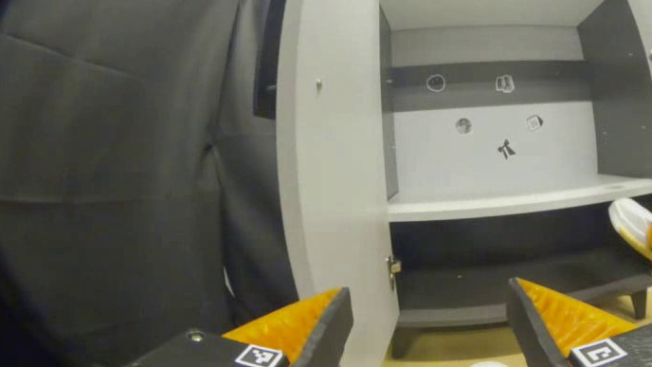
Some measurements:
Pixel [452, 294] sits 454 millimeters from the camera.
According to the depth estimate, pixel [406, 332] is 453 millimeters from the camera.
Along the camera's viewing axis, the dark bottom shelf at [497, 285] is 441 millimeters out.
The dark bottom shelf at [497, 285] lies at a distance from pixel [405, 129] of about 426 millimeters.
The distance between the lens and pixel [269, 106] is 226 millimeters.
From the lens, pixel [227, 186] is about 930 millimeters away.
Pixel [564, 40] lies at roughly 476 millimeters from the camera.
